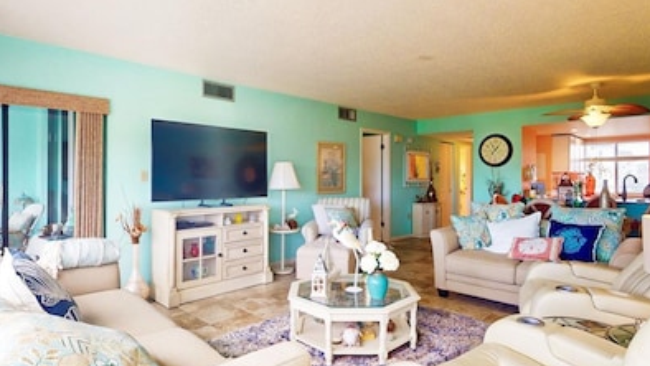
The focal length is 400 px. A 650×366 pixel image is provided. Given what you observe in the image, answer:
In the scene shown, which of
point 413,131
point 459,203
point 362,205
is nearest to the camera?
point 362,205

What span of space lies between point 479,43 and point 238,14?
1.92 meters

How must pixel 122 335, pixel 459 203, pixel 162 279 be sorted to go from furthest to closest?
pixel 459 203, pixel 162 279, pixel 122 335

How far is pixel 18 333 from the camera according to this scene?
1.03 metres

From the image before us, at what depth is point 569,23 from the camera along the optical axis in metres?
2.76

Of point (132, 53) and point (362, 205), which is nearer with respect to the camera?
point (132, 53)

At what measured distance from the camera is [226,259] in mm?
4109

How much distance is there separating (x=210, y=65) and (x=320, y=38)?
51.7 inches

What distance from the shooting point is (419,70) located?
4.02 meters

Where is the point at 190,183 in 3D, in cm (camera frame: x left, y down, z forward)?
(140, 0, 413)

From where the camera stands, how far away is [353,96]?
534cm

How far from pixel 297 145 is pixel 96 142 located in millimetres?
2494

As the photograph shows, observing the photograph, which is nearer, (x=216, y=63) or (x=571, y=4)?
(x=571, y=4)

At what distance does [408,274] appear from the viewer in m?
4.83

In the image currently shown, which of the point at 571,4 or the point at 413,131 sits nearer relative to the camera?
the point at 571,4

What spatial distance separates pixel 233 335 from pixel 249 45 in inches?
90.3

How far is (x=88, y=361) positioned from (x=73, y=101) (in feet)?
10.2

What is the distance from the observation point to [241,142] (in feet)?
15.0

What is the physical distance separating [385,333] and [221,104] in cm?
316

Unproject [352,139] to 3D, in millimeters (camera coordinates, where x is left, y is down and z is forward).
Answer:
(-427, -696, 6207)

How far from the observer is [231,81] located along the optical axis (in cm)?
451

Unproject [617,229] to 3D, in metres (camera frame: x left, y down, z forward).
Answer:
(-2.45, 0.39, 3.32)

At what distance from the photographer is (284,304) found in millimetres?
3707
